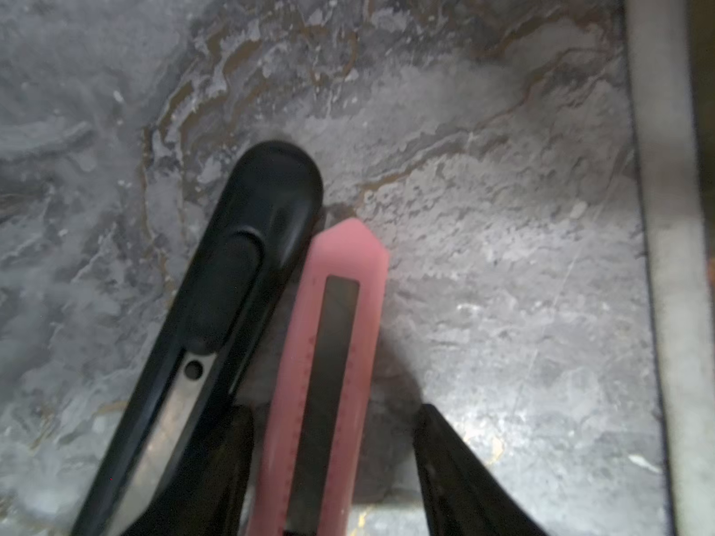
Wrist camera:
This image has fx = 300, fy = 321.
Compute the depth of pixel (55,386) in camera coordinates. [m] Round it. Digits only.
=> 0.09
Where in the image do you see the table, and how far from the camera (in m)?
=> (493,232), 0.09 m
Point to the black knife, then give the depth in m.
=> (237,261), 0.08 m
